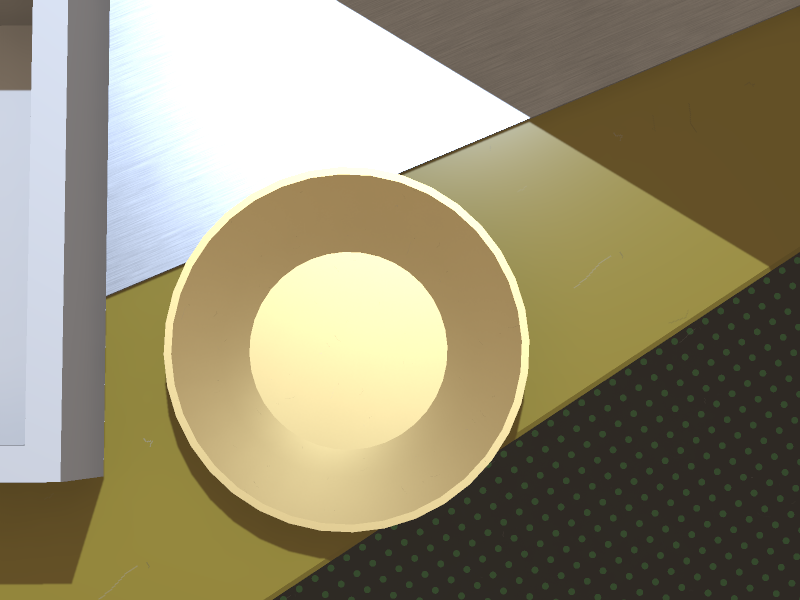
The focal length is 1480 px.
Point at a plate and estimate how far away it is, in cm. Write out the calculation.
Pixel: (346, 349)
Edges: (164, 349), (528, 349)
Size in the image = 528 - 164 = 364 px
Physical size: about 14.4 cm
Distance from the camera = focal length * physical size / size in the image = 1480 * 14.4 / 364 = 58.5 cm
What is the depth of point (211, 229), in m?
0.592
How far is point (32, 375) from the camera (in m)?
0.532
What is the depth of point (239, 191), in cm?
61.4
